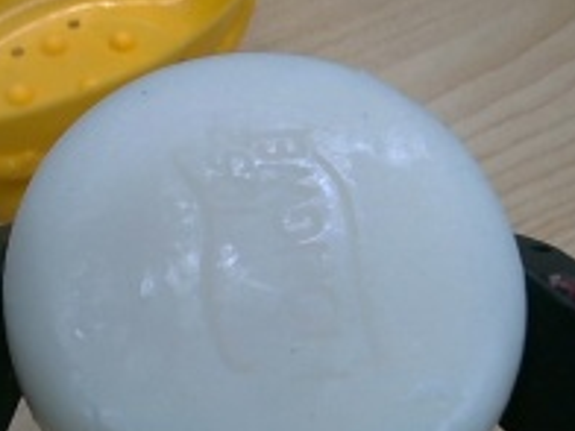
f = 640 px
Q: How much is the distance from the surface at (27, 429) to the surface at (374, 318) in centimeters? Just the number.
A: 12.3
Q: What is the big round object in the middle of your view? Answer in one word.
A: Soap
Q: distance the surface at (318, 54) and the surface at (382, 315)
Use centimeters. Just the number.
A: 18.1
Q: How much distance lies between the yellow soap dish at (48, 21) and the surface at (497, 74), point to point in centimeters? Just the number.
A: 16.2
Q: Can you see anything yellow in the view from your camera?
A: Yes, there is something yellow in the top left corner.
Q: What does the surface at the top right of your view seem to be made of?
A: It seems to be made of wood, or something with a wood-grain finish.
